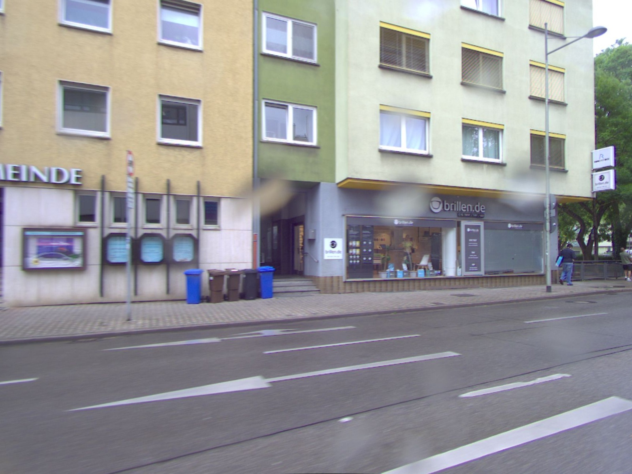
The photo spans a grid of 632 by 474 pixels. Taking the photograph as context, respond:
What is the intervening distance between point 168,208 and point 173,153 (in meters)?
1.61

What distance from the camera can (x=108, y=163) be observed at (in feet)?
37.3

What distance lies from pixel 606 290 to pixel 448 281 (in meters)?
5.65

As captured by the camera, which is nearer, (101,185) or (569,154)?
(101,185)

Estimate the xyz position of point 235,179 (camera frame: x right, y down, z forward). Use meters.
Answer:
(-2.58, -1.76, 12.59)

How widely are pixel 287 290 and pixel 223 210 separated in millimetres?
3317

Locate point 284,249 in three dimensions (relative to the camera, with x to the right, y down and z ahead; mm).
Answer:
(-1408, 545, 17771)

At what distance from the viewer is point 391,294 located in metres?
12.9

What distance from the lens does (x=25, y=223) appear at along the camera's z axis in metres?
10.7

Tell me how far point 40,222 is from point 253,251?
5.79 metres

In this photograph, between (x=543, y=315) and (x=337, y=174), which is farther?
(x=337, y=174)

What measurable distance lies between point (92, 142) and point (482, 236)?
14523mm

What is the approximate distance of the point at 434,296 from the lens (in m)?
12.5

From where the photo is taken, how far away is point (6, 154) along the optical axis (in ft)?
34.6

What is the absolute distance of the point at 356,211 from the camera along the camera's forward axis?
46.4 feet

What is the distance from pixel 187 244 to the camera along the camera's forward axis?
1203cm

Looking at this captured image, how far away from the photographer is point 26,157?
10.7 metres

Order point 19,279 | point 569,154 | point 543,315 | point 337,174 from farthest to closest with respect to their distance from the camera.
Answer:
point 569,154
point 337,174
point 19,279
point 543,315

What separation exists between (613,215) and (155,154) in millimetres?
41826

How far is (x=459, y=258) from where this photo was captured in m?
15.7

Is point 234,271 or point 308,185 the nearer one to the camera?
point 234,271

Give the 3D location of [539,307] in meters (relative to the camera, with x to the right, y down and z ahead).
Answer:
(6.06, 1.82, 10.29)

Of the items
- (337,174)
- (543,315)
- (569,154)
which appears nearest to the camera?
(543,315)
